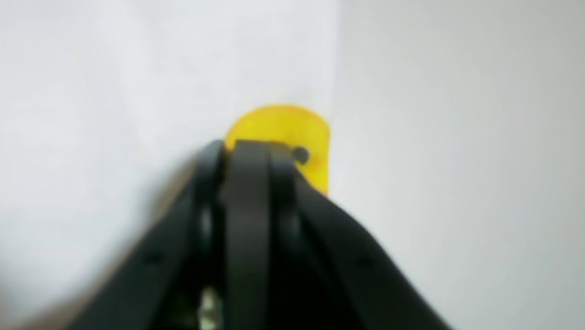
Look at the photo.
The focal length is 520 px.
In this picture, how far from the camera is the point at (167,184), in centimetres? 11.8
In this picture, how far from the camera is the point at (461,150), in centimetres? 14.2
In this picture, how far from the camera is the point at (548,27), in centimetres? 15.8
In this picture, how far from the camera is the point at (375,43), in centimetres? 13.9
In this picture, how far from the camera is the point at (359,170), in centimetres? 13.2
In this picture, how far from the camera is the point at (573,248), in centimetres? 14.8
